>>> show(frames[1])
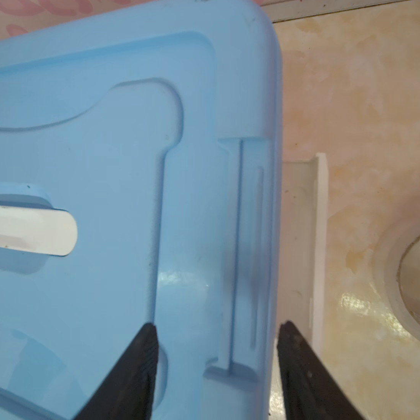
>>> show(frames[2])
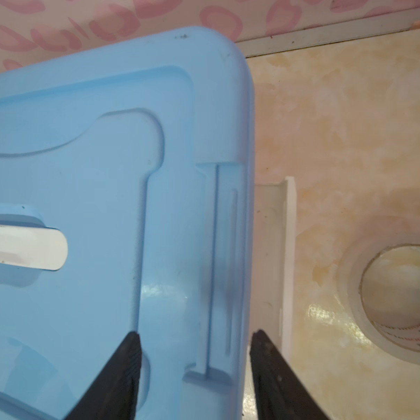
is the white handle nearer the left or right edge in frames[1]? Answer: Left.
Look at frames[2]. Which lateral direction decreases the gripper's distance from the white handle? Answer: Left.
